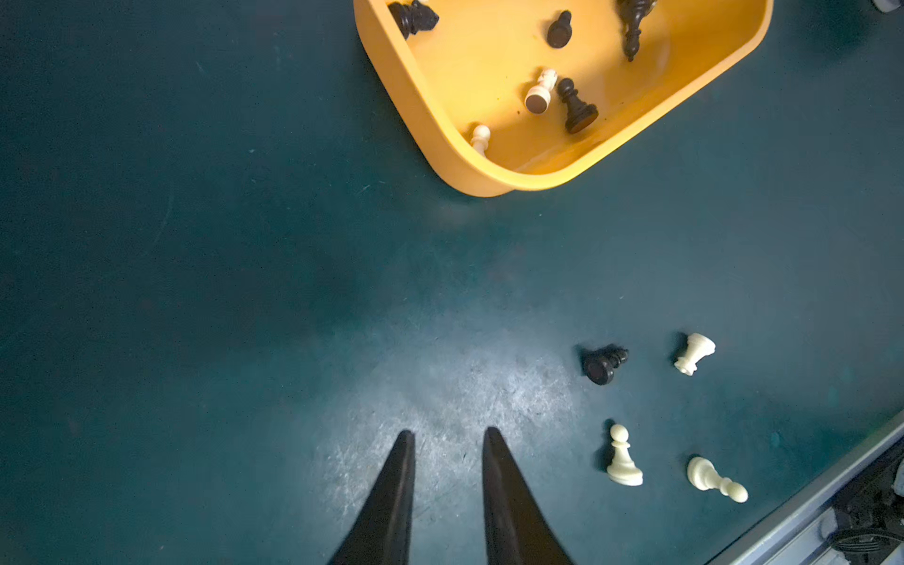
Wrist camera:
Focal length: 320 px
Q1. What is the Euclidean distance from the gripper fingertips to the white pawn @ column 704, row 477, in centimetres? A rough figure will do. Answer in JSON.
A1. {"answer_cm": 25}

